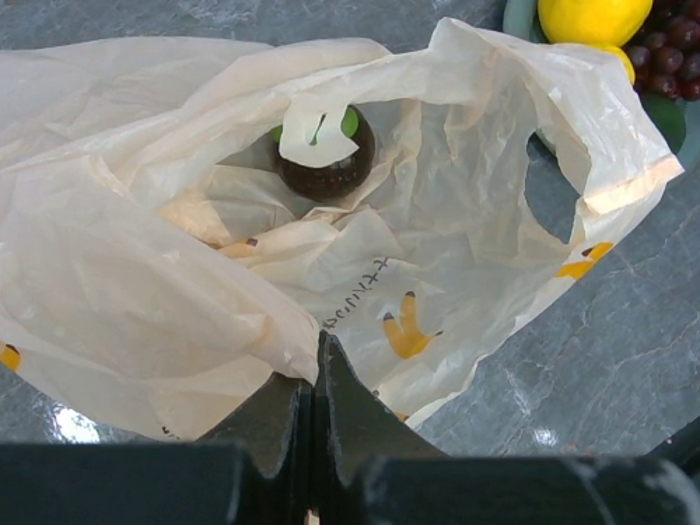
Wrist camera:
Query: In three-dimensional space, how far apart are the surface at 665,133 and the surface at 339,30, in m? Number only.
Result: 0.253
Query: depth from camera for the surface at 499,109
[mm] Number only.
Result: 263
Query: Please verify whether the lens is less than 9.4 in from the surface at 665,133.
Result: No.
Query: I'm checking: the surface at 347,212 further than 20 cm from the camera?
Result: Yes.
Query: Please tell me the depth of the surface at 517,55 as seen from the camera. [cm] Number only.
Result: 23.5
